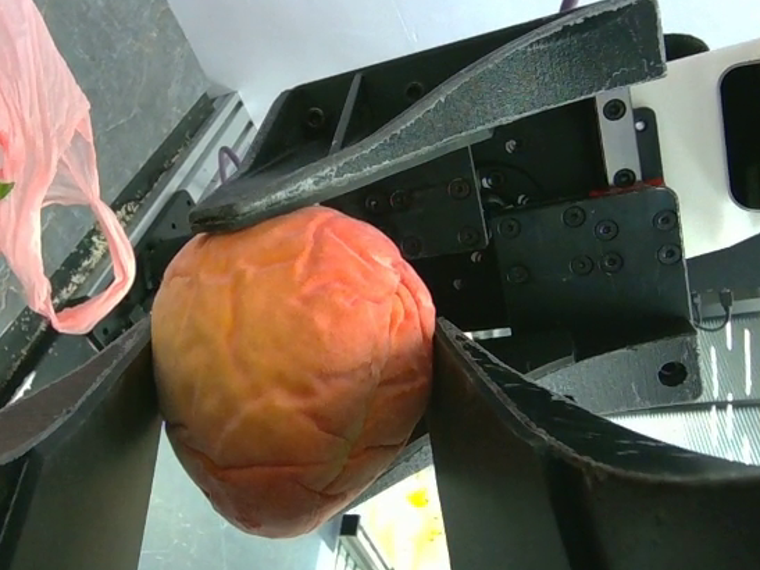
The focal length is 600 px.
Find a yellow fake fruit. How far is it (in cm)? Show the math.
Location: (292, 310)
Opposite edges: (264, 223), (335, 512)
Size in pixels = √((335 - 264)² + (512 - 223)²) = 298 px
Physical size ≈ 5.8 cm
Distance = focal length × physical size / size in pixels = 600 × 5.8 / 298 = 11.7 cm
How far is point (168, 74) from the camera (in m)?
0.634
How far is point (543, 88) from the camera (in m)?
0.150
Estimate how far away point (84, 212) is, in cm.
48.8
